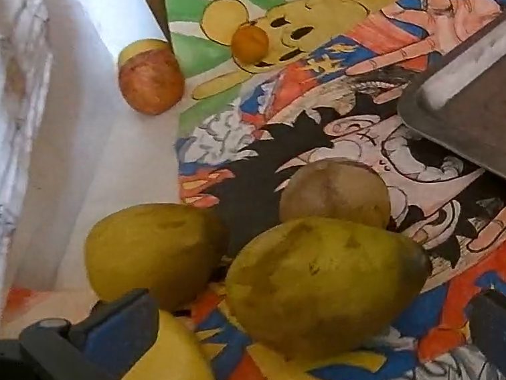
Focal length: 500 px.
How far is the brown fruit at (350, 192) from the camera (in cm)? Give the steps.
Actual size: about 4.6 cm
Endpoints: (284, 188), (389, 195)
Size in pixels = sqrt((389 - 284)^2 + (195 - 188)^2) = 105 px
Depth = focal length * actual size / size in pixels = 500 * 4.6 / 105 = 21.9 cm
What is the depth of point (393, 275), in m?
0.163
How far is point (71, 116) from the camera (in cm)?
40.9
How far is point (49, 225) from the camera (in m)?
0.322
